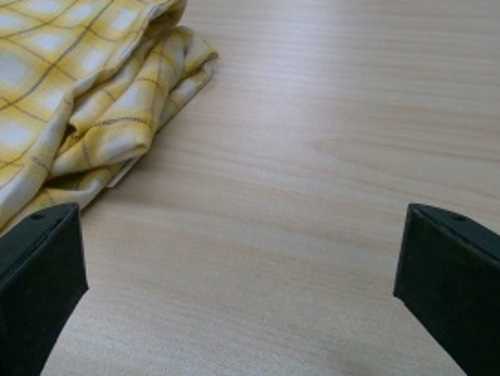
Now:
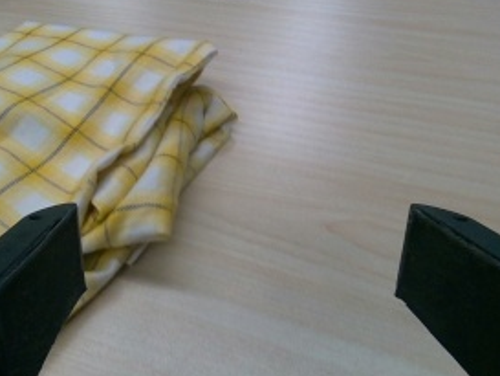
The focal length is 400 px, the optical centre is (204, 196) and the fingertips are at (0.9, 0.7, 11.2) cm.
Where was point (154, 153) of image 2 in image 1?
[133, 79]
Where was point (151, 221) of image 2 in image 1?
[129, 132]
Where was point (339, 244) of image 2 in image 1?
[325, 159]
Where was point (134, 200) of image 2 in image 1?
[111, 115]
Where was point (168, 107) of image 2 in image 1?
[146, 38]
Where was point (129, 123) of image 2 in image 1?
[107, 56]
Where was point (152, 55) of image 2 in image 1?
out of view
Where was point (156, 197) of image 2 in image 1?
[134, 112]
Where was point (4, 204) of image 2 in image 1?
out of view
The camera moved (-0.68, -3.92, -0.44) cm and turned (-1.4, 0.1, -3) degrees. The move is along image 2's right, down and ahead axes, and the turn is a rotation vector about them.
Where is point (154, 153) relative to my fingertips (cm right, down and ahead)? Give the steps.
In image 1: (133, 79)
Lens distortion: small
With the camera's turn undone = (133, 79) rotated by (1.4, -0.1, 3) degrees = (138, 65)
Shift in y = 65 - 153 = -88 px
Pixels from centre = 65 - 196 = -131 px
Depth = (focal length · move down - pixels from centre · move ahead) / shift = (400 · (-3.92) - (-131) · (-0.44)) / (-88) = (-1568 - 57.64) / (-88) = -1625.64 / (-88) = 18.5 cm
Right of the camera = (x - centre x) · depth / focal length = (154 - 204) · 18.5 / 400 = -2.3 cm
Down from the camera = (y - centre y) · depth / focal length = (153 - 196) · 18.5 / 400 = -2.0 cm
From the fingertips = (right, down, depth) - fingertips = (-2.3, -2.0, 18.5) - (0.9, 0.7, 11.2) = (-3.2, -2.7, 7.3) cm
Would closing now pinch that exact spot? no
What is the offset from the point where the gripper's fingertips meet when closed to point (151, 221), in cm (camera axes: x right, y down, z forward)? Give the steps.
In image 1: (129, 132)
Lens distortion: small
With the camera's turn undone = (129, 132) rotated by (1.4, -0.1, 3) degrees = (132, 118)
Shift in y = 118 - 221 = -103 px
Pixels from centre = 118 - 196 = -78 px
Depth = (focal length · move down - pixels from centre · move ahead) / shift = (400 · (-3.92) - (-78) · (-0.44)) / (-103) = (-1568 - 34.32) / (-103) = -1602.32 / (-103) = 15.6 cm
Right of the camera = (x - centre x) · depth / focal length = (151 - 204) · 15.6 / 400 = -2.1 cm
Down from the camera = (y - centre y) · depth / focal length = (221 - 196) · 15.6 / 400 = 1.0 cm
From the fingertips = (right, down, depth) - fingertips = (-2.1, 1.0, 15.6) - (0.9, 0.7, 11.2) = (-3.0, 0.3, 4.4) cm
Would closing now pinch that exact spot? no
